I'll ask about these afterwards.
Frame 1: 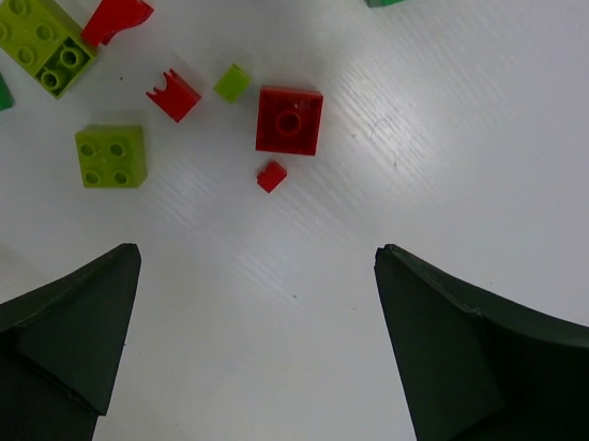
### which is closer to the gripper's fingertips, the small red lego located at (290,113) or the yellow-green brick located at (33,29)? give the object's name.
The small red lego

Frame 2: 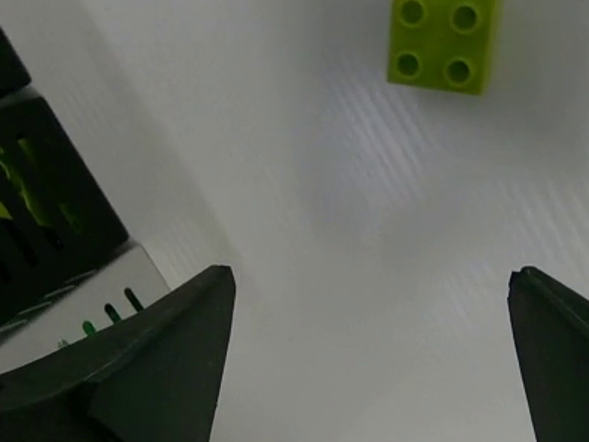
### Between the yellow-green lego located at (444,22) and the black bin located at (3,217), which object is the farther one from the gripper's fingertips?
The black bin

